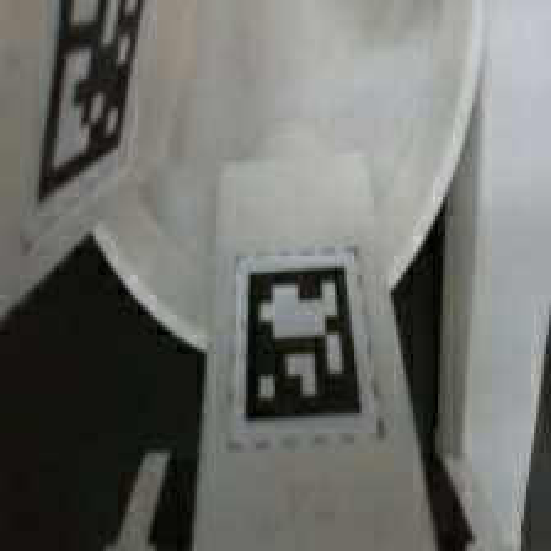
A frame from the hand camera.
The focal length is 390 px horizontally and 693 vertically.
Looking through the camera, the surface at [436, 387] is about 148 millimeters away.
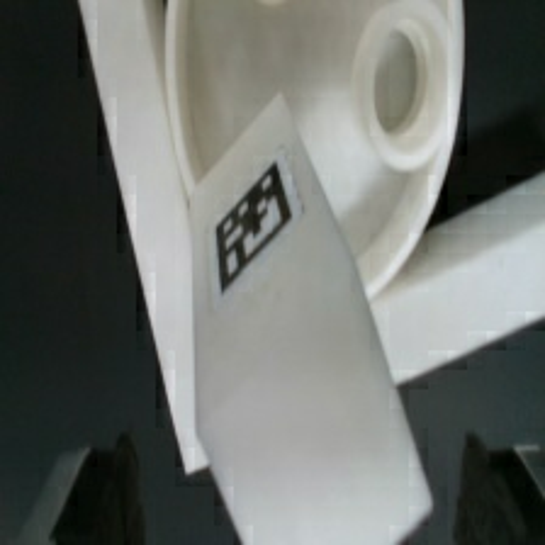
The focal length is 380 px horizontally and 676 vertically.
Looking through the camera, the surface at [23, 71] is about 156 millimeters away.
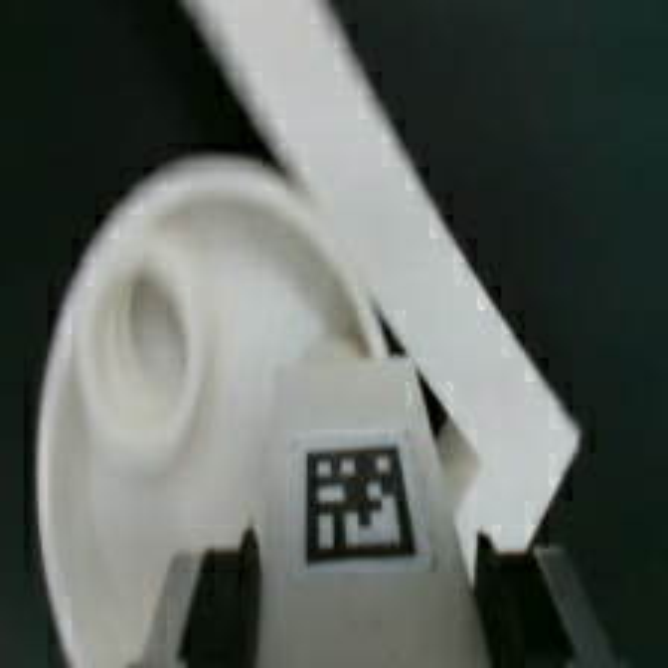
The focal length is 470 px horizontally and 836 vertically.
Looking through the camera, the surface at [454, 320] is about 125 millimeters away.
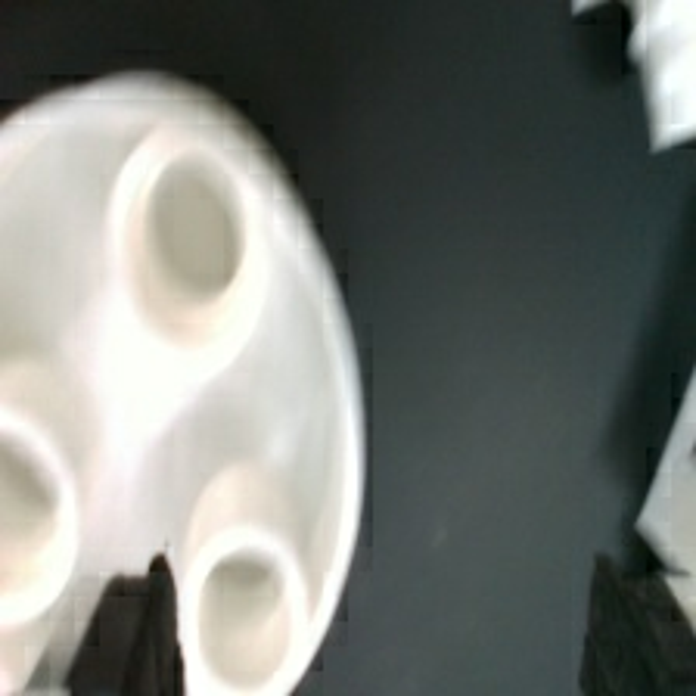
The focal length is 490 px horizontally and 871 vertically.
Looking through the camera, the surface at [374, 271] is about 147 millimeters away.
